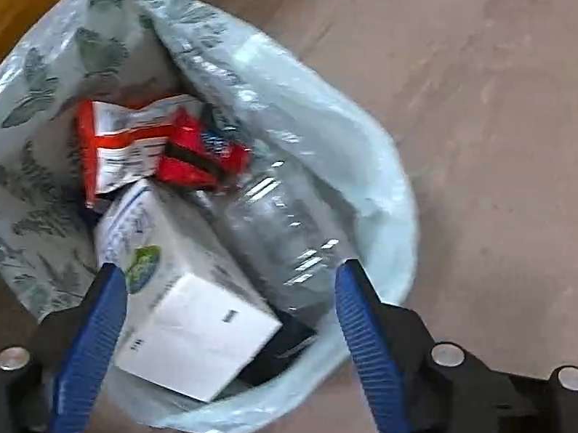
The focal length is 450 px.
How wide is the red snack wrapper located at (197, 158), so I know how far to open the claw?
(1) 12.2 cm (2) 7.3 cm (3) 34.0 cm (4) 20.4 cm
(2) 7.3 cm
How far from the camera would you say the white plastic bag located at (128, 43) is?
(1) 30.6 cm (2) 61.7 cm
(1) 30.6 cm
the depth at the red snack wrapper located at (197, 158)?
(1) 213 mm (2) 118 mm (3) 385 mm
(3) 385 mm
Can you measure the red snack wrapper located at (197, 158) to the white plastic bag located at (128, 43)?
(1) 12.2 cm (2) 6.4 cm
(1) 12.2 cm
